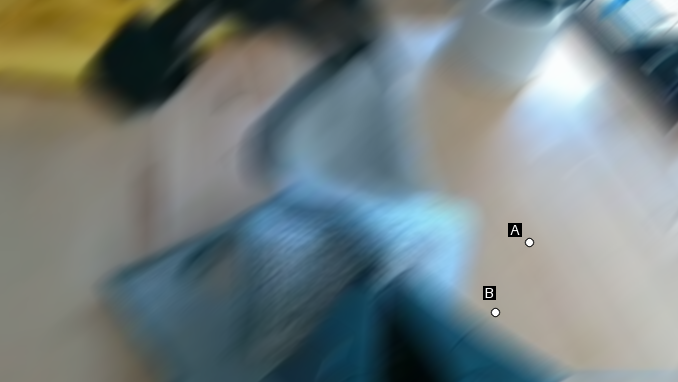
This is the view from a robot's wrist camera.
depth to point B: 289mm
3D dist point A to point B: 72mm
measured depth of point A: 334mm
